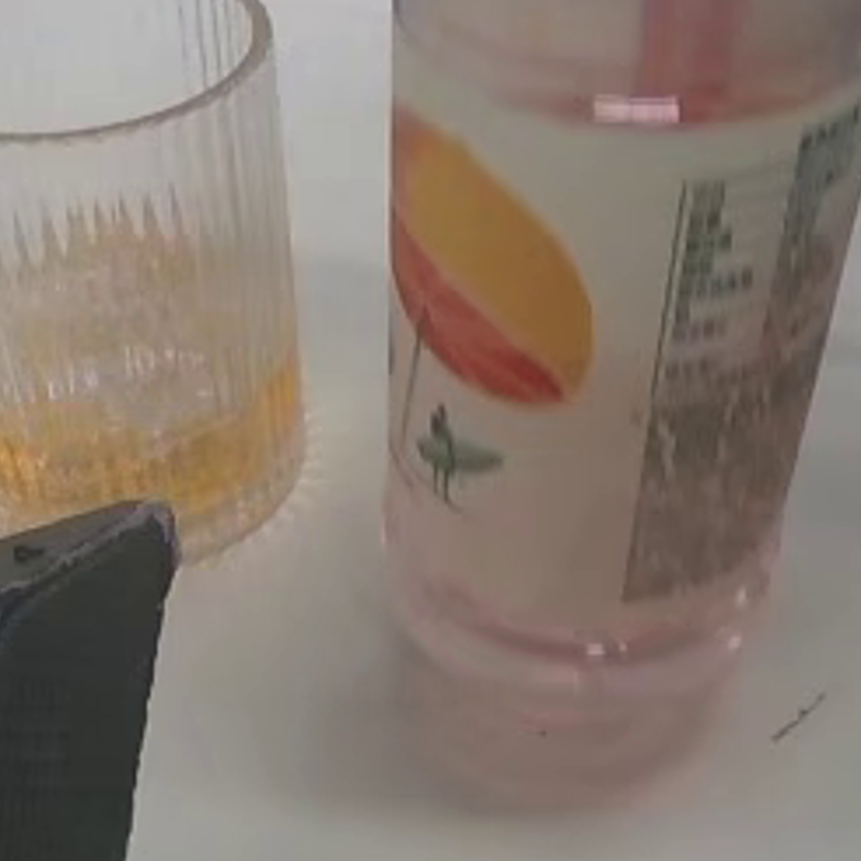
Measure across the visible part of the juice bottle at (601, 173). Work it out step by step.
Real size ≈ 5.9 cm
Endpoints: (392, 123), (848, 233)
Size in pixels = √((848 − 392)² + (233 − 123)²) = 469 px
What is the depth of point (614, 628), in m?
0.21
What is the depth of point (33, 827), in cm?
7.3
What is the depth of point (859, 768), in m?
0.23
